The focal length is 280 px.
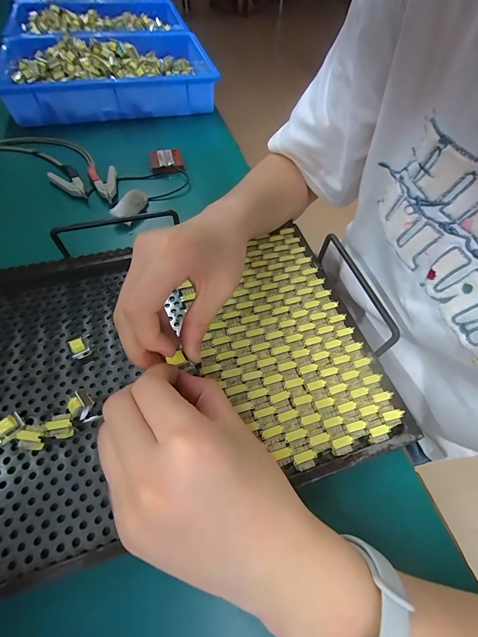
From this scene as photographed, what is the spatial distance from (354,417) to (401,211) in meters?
0.184

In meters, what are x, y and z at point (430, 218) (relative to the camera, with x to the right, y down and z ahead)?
(0.155, -0.080, 0.228)

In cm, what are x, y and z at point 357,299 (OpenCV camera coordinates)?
(15.2, -2.5, 36.4)

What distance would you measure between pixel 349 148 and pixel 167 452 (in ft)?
0.986

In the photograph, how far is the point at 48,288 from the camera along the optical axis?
310 mm

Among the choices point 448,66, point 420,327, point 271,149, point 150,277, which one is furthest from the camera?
point 271,149

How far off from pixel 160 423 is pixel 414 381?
339 mm

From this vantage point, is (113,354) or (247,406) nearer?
(247,406)

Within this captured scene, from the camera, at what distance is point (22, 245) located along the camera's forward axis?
17.98 inches

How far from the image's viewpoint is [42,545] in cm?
19.7

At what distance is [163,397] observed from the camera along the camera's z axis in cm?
14.0

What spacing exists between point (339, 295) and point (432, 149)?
0.219 metres

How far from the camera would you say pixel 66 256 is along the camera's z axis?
0.315 metres

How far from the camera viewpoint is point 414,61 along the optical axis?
0.199 metres

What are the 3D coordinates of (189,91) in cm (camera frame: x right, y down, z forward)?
(-8.7, -40.0, 49.9)

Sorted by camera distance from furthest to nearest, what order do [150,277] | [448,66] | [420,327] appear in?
[420,327] > [448,66] > [150,277]

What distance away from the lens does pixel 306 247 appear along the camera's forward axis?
0.339 m

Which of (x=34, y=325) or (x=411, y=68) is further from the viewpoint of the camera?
(x=34, y=325)

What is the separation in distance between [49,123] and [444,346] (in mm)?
676

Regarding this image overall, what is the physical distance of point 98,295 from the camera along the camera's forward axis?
1.021 ft

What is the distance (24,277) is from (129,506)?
291 millimetres

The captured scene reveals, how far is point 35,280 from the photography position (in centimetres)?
31.0

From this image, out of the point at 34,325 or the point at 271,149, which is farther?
the point at 271,149
